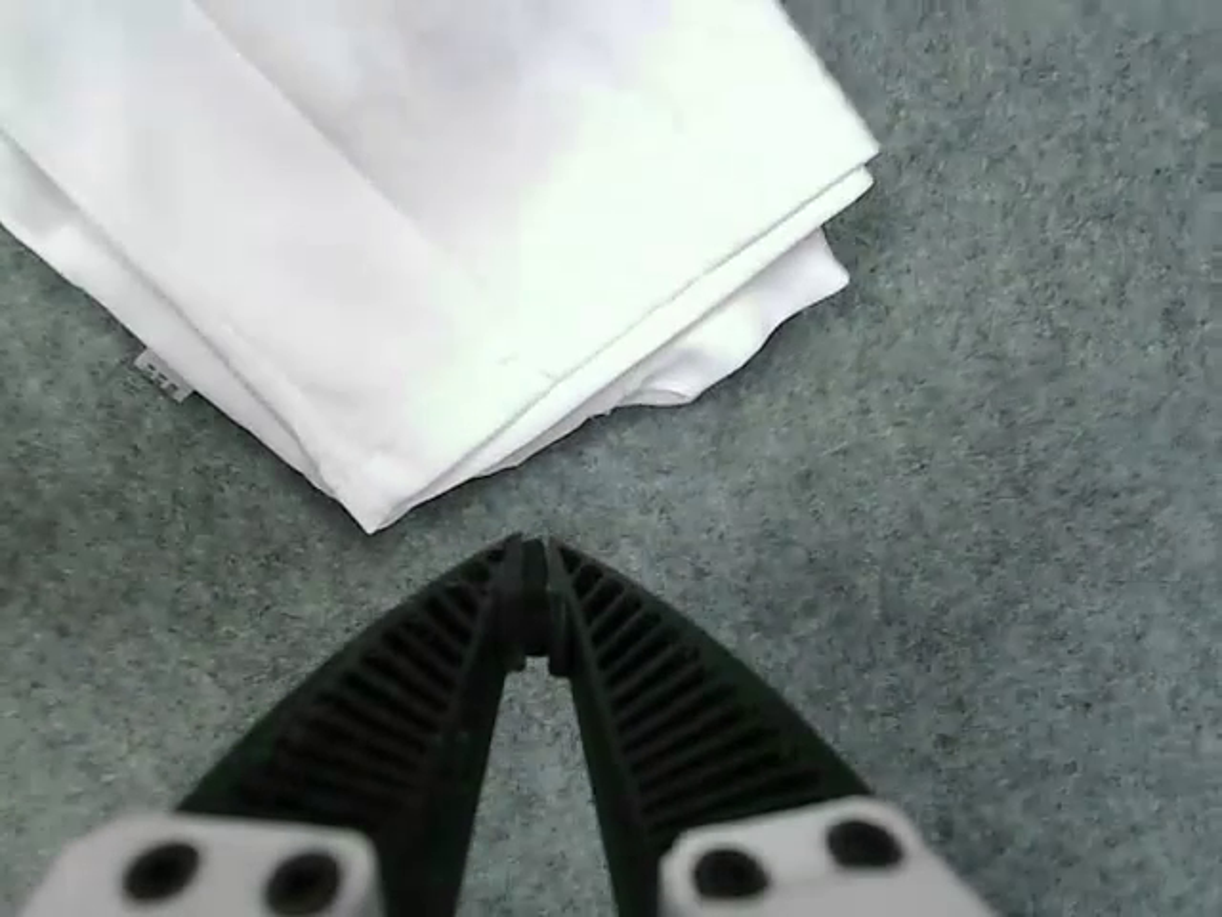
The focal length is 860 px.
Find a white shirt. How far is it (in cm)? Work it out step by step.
Pixel: (438, 228)
Edges: (50, 266), (841, 266)
Size in pixels = 841 - 50 = 791 px
Physical size ~ 17.6 cm
Distance = focal length * physical size / size in pixels = 860 * 17.6 / 791 = 19.1 cm
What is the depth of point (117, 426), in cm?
21.3
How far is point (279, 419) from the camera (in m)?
0.20
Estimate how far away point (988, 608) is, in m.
0.25
